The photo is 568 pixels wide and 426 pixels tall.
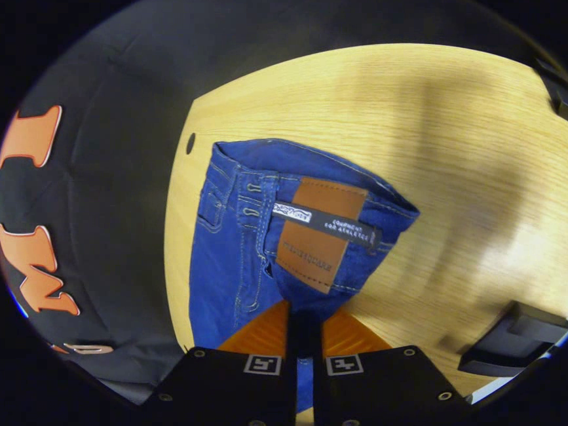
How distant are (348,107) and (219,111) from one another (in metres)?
0.270

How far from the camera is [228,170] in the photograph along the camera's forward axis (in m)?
0.245

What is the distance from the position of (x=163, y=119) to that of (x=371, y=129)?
0.511 meters

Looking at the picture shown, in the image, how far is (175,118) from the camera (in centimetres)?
44.1

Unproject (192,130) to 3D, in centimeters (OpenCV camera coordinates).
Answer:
(-20.9, -20.8, 40.6)

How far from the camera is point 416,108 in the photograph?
3.93 inches

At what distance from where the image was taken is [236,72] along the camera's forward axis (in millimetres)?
442

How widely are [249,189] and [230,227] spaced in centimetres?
6.2

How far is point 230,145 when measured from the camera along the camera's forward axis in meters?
0.253

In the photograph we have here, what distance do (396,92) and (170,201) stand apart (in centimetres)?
53.2

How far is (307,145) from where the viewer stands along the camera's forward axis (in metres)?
0.168

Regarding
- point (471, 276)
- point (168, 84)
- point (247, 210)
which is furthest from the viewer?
point (168, 84)

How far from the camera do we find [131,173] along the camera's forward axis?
406 mm

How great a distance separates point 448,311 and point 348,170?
0.125 m

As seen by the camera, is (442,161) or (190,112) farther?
(190,112)

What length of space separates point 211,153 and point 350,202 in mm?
273

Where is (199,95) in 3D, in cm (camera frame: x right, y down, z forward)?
(-23.9, -36.3, 45.3)

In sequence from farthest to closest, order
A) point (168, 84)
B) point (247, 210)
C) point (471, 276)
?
point (168, 84)
point (247, 210)
point (471, 276)

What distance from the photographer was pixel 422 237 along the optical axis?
100 millimetres

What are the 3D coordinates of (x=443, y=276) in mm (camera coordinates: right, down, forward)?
(90, 41, 88)

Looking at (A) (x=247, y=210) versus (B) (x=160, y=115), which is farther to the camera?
(B) (x=160, y=115)

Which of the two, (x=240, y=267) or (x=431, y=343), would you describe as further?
(x=240, y=267)

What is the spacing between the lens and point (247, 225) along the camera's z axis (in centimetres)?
19.9
